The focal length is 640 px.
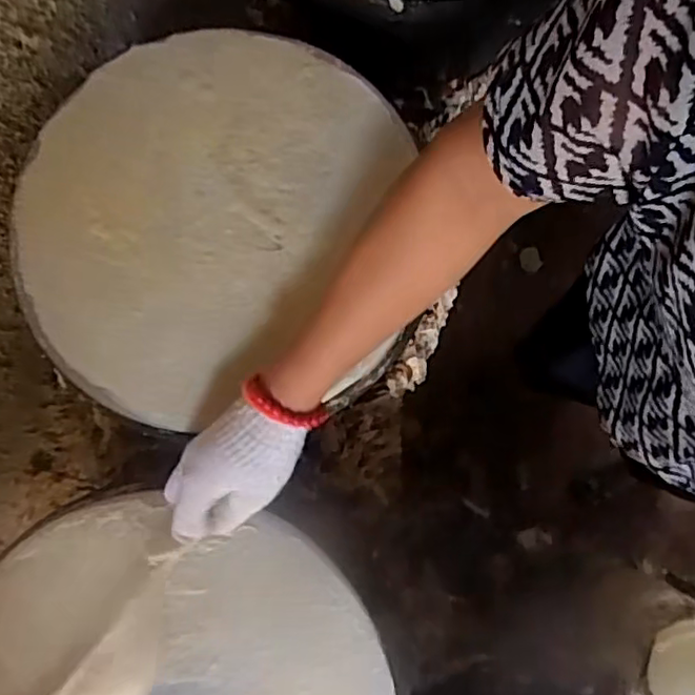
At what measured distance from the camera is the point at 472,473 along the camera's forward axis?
1.351m

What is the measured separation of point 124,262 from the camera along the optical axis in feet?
1.899

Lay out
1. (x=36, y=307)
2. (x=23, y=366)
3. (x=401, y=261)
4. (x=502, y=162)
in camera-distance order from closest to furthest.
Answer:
1. (x=502, y=162)
2. (x=401, y=261)
3. (x=36, y=307)
4. (x=23, y=366)

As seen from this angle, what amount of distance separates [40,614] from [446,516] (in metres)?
0.963

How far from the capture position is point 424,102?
0.818 m

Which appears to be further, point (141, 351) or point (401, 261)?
point (141, 351)

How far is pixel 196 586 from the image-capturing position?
0.530 meters

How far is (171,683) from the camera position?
1.701ft

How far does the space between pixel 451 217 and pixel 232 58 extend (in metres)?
0.327

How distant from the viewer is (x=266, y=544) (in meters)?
0.532

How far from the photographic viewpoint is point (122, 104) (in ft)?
1.978

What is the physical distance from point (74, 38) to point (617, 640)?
1.046m

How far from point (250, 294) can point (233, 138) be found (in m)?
0.145

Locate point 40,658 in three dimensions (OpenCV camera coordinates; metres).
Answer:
(-0.234, 0.241, 0.532)

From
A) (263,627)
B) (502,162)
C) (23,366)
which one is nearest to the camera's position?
(502,162)

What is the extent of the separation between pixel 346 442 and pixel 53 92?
52.1 cm

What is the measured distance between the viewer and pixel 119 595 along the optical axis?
52.4 cm

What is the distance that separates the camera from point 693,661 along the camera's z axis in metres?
0.914

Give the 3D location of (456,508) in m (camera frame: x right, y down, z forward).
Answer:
(0.250, 0.352, 1.398)

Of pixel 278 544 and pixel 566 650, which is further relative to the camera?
pixel 566 650

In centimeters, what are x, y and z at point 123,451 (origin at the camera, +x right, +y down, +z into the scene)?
(-22.0, 10.3, 67.1)

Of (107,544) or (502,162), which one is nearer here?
(502,162)

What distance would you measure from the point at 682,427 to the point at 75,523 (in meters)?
0.495
